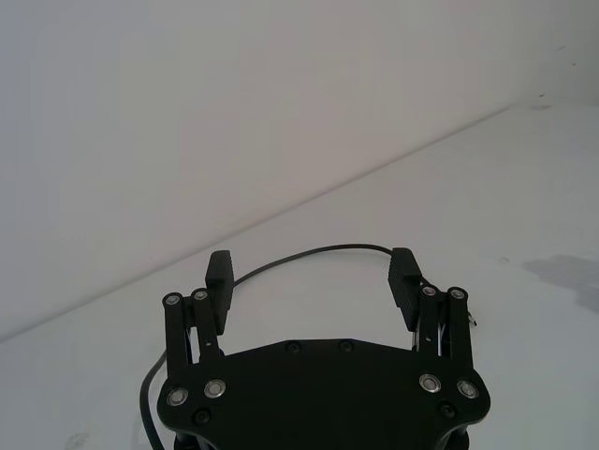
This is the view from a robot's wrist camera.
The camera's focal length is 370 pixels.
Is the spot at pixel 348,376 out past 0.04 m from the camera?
yes
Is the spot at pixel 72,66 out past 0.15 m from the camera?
yes
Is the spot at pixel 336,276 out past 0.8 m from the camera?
no
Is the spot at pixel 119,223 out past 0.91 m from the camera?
no
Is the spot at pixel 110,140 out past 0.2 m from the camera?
yes
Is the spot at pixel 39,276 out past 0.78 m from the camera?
no
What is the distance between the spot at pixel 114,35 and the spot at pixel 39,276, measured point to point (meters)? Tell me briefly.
approx 0.260 m
